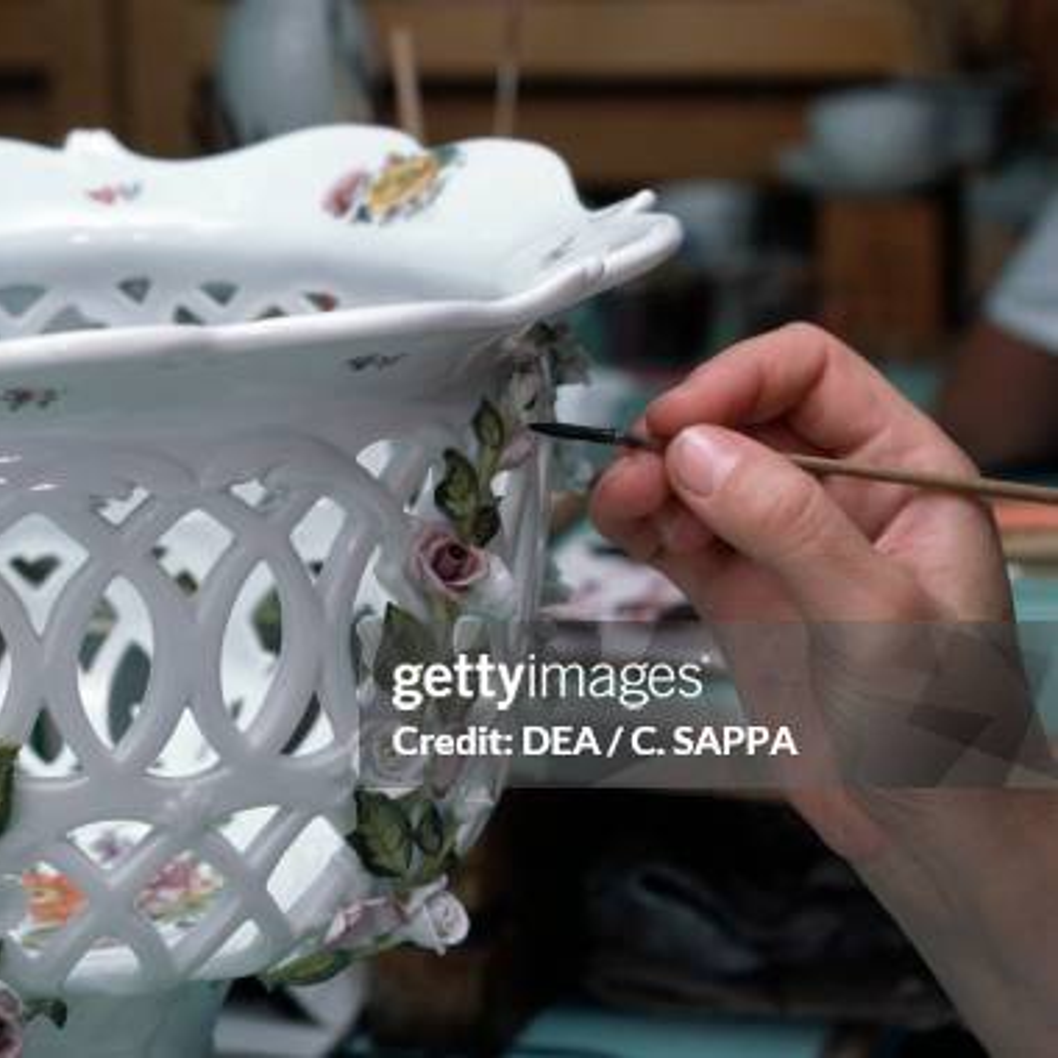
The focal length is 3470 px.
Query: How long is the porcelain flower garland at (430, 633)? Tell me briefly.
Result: Best guess, 175 millimeters.
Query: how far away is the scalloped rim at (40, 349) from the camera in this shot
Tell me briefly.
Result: Around 814 millimeters.
